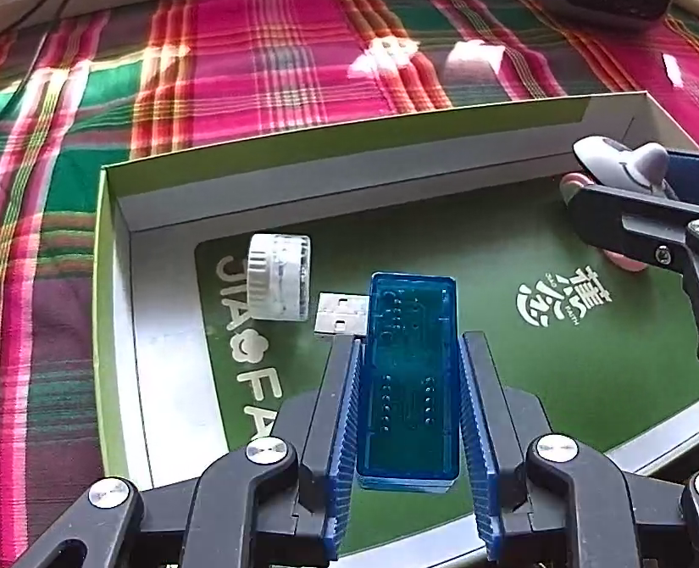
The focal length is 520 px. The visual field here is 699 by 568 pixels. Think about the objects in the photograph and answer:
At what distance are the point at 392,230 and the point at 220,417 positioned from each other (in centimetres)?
9.5

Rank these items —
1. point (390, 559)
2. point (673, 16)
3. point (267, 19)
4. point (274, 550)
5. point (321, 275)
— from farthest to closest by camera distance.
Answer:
point (673, 16) → point (267, 19) → point (321, 275) → point (390, 559) → point (274, 550)

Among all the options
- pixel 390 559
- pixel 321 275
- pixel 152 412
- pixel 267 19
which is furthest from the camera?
pixel 267 19

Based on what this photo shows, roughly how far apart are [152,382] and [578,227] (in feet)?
0.47

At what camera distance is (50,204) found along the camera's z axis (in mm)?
195

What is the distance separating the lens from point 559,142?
21.7 centimetres

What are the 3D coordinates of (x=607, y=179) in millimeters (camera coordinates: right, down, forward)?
(78, -30, 142)

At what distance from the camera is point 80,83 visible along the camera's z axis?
25.1 centimetres

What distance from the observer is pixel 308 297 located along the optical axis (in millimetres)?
168

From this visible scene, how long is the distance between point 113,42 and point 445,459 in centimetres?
30.2

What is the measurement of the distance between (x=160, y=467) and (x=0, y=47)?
31.6 cm

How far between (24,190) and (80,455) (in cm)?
12.6

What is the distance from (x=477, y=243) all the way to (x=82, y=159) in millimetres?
176

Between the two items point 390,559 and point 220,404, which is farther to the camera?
point 220,404

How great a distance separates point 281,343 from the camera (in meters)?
0.17

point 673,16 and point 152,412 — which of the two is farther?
point 673,16

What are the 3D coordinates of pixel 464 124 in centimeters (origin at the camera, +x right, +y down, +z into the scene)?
(4.5, -6.3, 19.6)

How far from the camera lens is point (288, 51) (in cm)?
27.3

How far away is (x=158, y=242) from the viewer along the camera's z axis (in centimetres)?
19.0

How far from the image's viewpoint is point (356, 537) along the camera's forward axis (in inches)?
5.32

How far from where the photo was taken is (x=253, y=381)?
16.1 centimetres

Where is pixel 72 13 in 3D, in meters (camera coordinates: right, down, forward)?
(-0.206, -0.183, 0.300)

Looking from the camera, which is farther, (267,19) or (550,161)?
(267,19)
